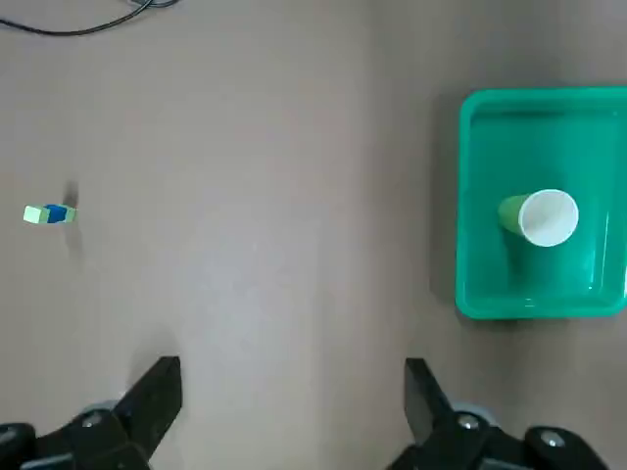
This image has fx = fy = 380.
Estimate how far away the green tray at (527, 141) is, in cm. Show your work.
Real size ~ 33.0 cm
Edges: (541, 89), (541, 316)
Apparent size = 316 - 89 = 227 px
Distance = focal length * real size / apparent size = 380 * 33.0 / 227 = 55.2 cm
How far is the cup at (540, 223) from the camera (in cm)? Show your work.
Real size ~ 6.9 cm
Edges: (534, 193), (545, 246)
Apparent size = sqrt((545 - 534)**2 + (246 - 193)**2) = 54 px
Distance = focal length * real size / apparent size = 380 * 6.9 / 54 = 48.6 cm
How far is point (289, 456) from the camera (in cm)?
63.2
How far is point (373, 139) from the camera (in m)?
0.565
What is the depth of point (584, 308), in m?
0.565
